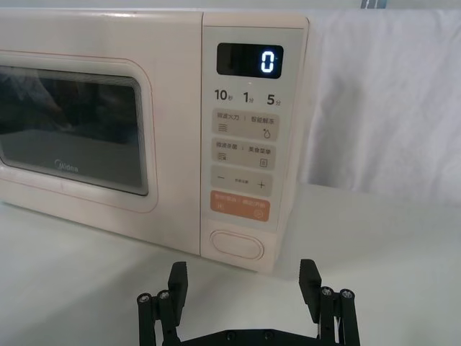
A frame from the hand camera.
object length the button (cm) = 5.7
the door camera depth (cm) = 25.8
